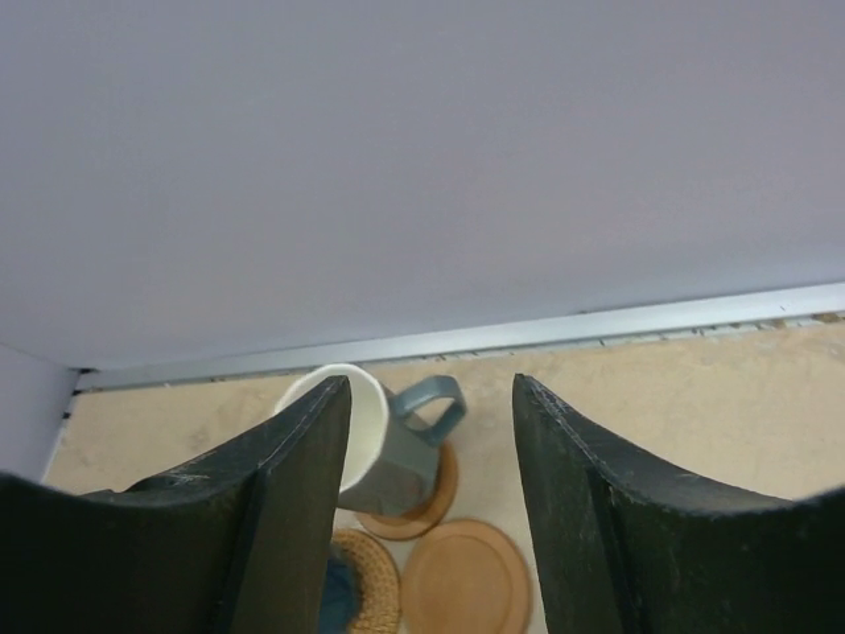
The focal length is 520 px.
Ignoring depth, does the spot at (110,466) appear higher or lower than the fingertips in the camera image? Lower
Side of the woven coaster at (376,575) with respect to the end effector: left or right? Left
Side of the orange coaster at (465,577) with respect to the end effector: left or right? Right
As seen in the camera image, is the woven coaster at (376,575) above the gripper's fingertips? No
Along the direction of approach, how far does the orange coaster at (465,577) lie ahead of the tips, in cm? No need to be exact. 1 cm
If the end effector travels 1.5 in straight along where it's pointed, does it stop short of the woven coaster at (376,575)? No
